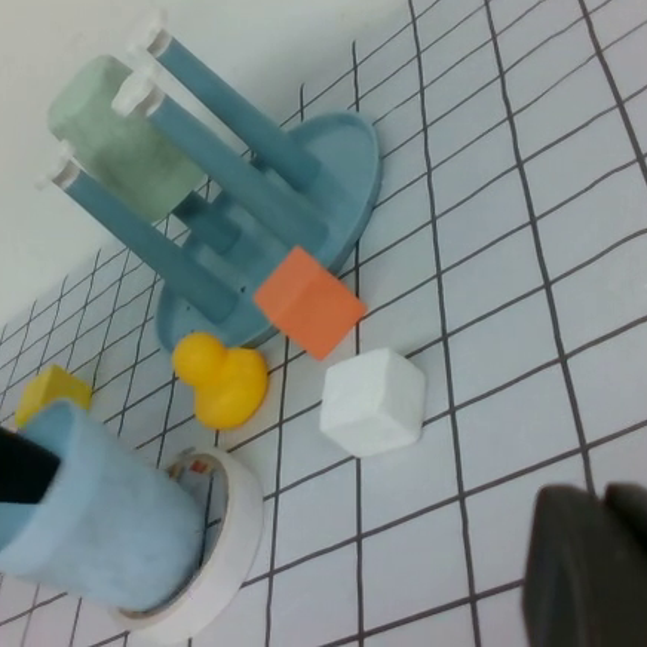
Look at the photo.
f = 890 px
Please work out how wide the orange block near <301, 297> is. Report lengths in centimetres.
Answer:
Best guess: 4.2 cm.
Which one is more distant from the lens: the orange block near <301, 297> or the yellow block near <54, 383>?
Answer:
The farther one is the yellow block.
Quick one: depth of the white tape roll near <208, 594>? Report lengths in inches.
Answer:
Maybe 13.9 in.
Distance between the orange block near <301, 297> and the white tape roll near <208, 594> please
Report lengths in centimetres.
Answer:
I'd say 12.7 cm.
